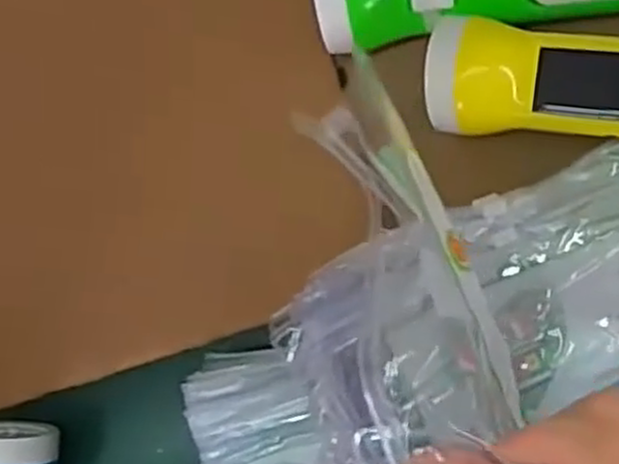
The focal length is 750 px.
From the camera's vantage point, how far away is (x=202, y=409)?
0.391 meters

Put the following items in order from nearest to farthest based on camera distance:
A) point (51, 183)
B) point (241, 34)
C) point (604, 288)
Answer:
point (604, 288) → point (51, 183) → point (241, 34)

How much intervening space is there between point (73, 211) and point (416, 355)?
23.3cm

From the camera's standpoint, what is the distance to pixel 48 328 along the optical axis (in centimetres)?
47.1

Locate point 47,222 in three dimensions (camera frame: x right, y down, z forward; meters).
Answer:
(-0.144, -0.002, 0.467)

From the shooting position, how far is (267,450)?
1.243 feet

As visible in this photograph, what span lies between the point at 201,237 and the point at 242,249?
3.9cm

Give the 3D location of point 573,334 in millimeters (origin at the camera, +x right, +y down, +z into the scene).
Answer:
(127, 49, 345)

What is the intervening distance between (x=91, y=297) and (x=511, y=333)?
0.270 meters

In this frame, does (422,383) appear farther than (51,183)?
No

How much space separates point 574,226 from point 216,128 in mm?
302

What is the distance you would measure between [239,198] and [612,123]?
1.021ft

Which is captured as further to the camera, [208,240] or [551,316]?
[208,240]

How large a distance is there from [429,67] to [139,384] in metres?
0.232

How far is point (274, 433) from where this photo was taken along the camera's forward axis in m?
0.380

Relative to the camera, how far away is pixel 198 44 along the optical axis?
547 millimetres

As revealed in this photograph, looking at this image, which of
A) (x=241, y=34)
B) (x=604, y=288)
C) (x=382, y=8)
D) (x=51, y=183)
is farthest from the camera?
(x=241, y=34)

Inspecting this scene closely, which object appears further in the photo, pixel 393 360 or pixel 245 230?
pixel 245 230

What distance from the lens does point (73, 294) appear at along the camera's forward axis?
48.8 centimetres

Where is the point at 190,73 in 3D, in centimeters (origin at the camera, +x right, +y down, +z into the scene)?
(-7.5, -10.1, 54.7)

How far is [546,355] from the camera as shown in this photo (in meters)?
0.346

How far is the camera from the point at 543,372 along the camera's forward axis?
344 millimetres

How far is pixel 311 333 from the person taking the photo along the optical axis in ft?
1.180
